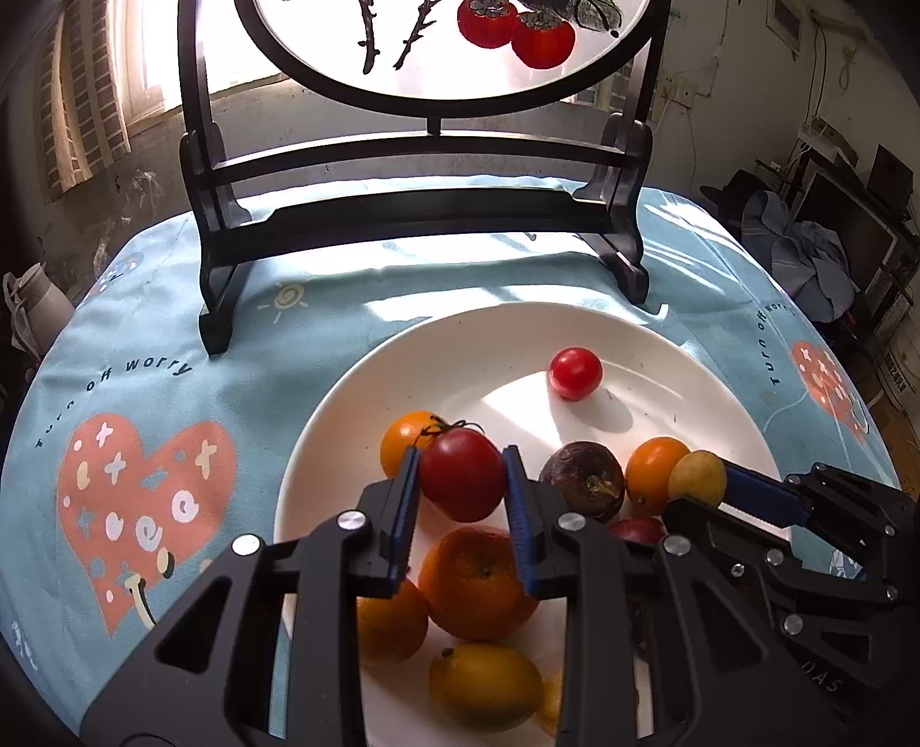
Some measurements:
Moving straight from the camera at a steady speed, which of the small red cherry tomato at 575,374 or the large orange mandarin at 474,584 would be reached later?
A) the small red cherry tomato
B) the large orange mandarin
A
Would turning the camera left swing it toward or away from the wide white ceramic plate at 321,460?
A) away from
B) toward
B
